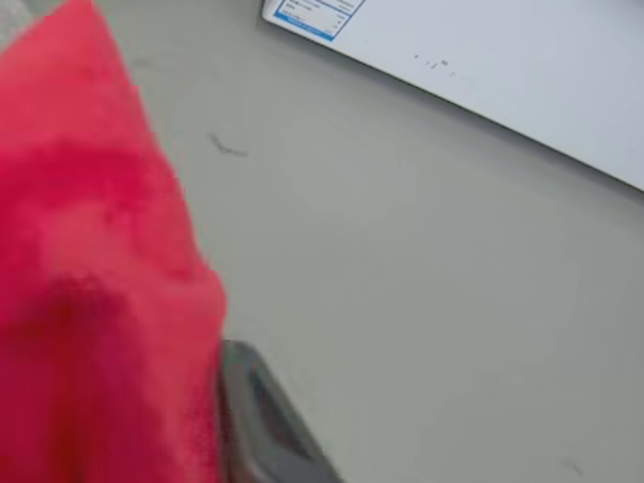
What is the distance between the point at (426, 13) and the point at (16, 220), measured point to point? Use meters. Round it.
around 0.71 meters
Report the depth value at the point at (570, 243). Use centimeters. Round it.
around 85 centimeters
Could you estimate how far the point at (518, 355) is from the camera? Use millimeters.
around 738 millimeters
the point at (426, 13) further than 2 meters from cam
no
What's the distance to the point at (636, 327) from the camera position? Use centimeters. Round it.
around 83 centimeters
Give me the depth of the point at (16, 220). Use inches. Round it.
around 4 inches
